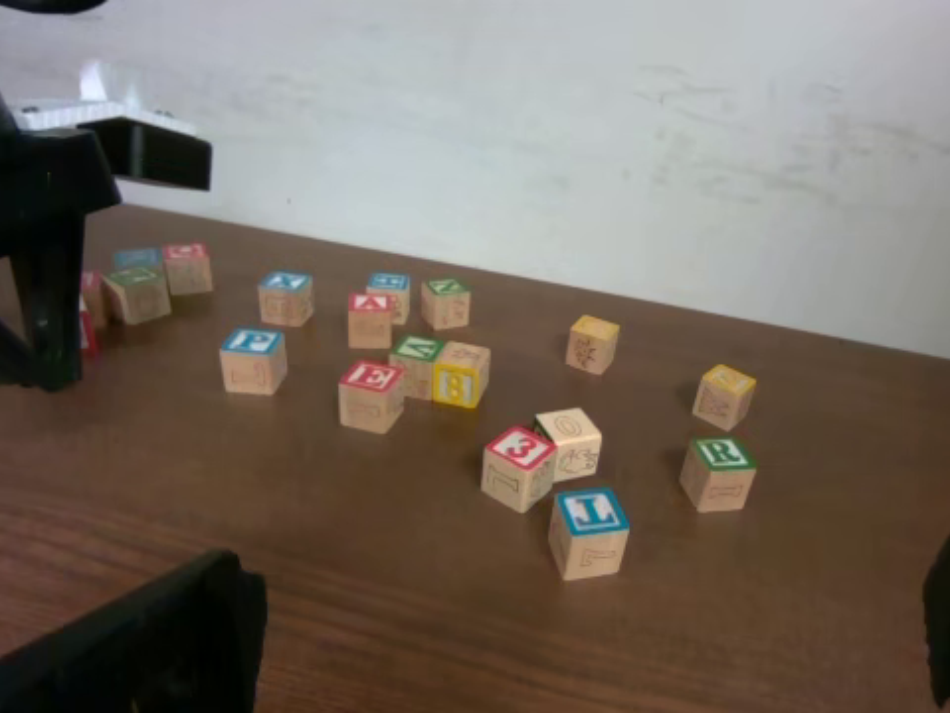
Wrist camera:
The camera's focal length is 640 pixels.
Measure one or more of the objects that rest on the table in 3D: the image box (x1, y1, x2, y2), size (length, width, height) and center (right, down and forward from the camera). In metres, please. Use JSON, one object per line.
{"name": "wooden alphabet block", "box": [548, 487, 629, 580], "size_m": [0.033, 0.028, 0.033], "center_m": [0.054, 0.090, 0.316]}

